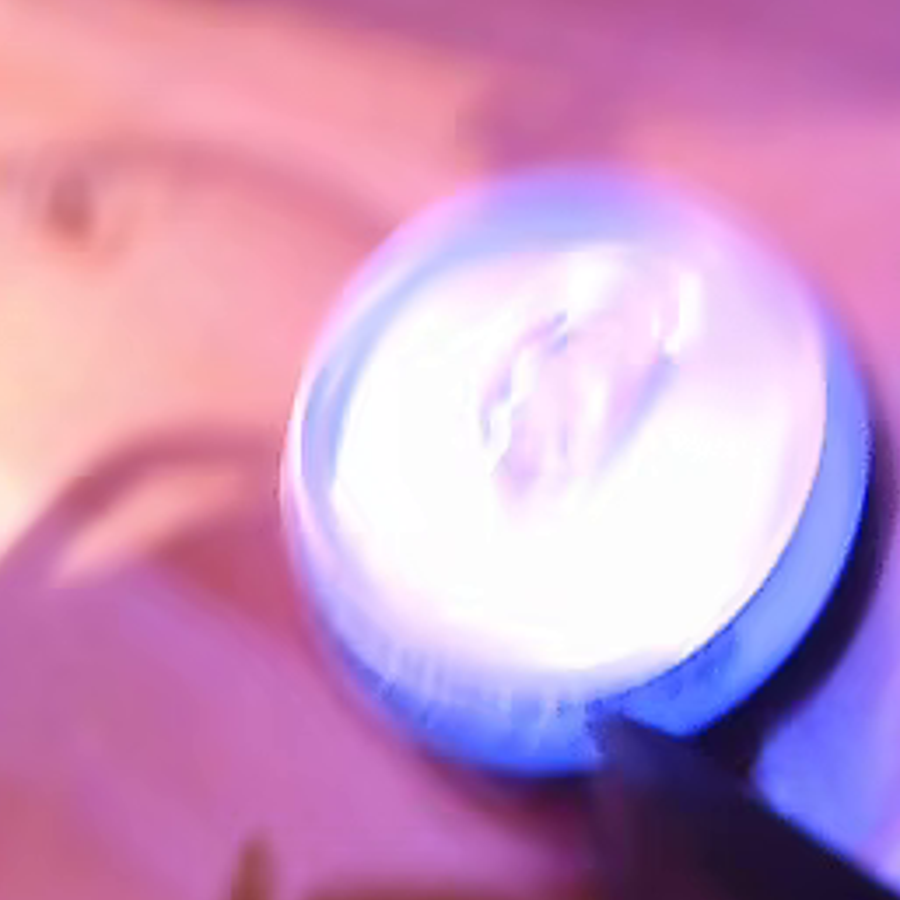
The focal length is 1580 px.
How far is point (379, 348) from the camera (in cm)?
16.8
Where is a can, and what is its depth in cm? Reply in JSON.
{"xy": [576, 474], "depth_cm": 15.3}
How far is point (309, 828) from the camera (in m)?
0.272
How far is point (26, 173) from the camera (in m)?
0.357
